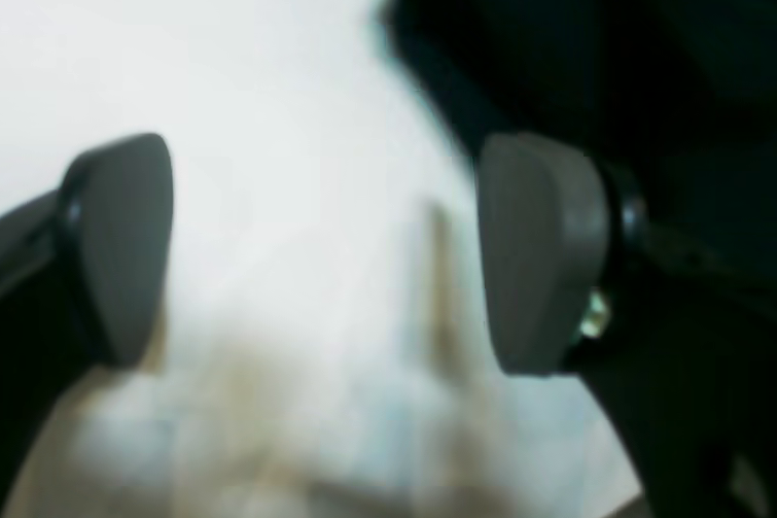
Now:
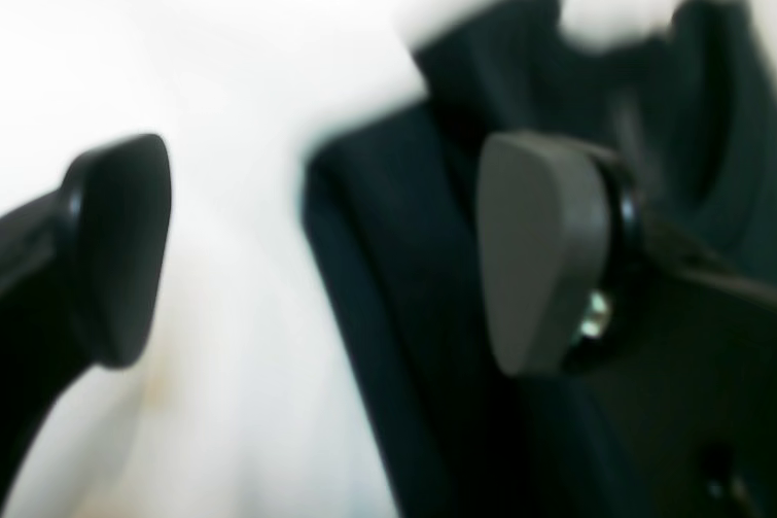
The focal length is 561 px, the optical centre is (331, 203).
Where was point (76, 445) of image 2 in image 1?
out of view
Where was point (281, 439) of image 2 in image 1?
[275, 46]
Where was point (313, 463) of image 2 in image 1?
[323, 94]
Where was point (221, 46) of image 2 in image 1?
out of view
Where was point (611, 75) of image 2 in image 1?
out of view
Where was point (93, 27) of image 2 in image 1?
out of view
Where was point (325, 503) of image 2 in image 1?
[338, 155]
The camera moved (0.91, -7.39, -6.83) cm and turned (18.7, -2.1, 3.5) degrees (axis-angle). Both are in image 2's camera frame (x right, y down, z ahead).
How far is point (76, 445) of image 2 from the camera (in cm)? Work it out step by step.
In image 1: out of view, so can't triangulate
Depth by eye ≈ 16.6 cm
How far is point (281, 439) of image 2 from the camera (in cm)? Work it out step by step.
In image 1: (275, 46)
Lens distortion: small
Without the rotation = (275, 46) rotated by (-18.7, 2.1, -3.5) degrees = (294, 236)
Parallax in y = 236 - 439 = -203 px
Pixels from centre = 236 - 203 = 33 px
Depth = (focal length * move down - pixels from centre * move ahead) / parallax = (561 * (-7.39) - 33 * (-6.83)) / (-203) = (-4145.79 - (-225.39)) / (-203) = -3920.4 / (-203) = 19.3 cm
